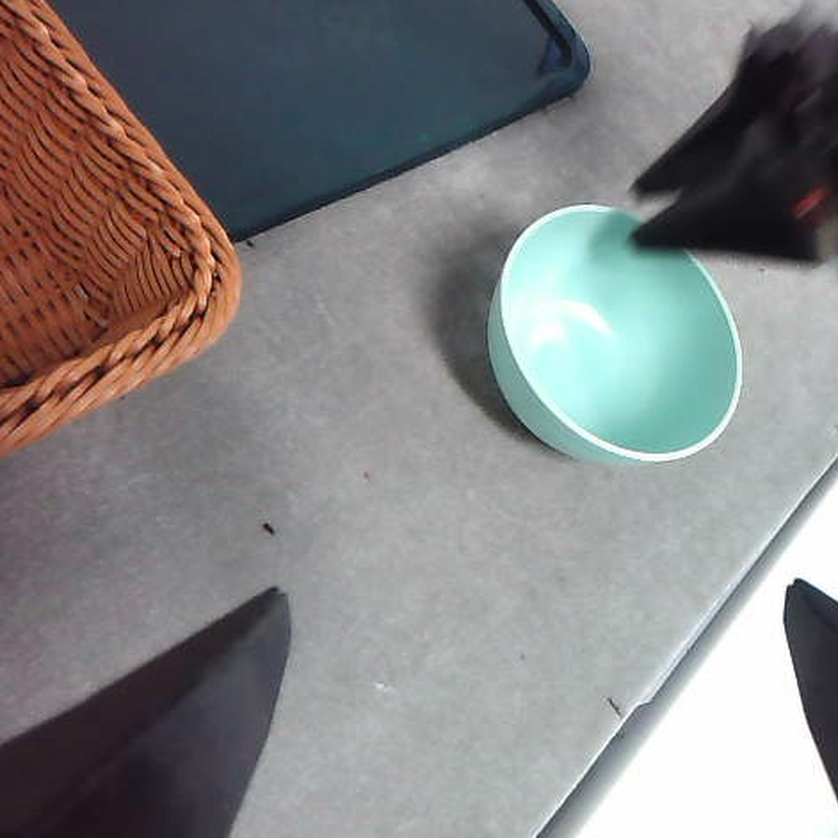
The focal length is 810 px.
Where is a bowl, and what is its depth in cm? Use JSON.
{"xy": [607, 385], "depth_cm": 39.4}
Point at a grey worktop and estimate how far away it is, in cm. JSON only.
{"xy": [386, 573], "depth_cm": 31.7}
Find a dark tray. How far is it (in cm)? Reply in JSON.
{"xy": [315, 75], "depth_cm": 38.3}
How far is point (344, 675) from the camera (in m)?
0.296
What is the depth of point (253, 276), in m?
0.337
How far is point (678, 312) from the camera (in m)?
0.387
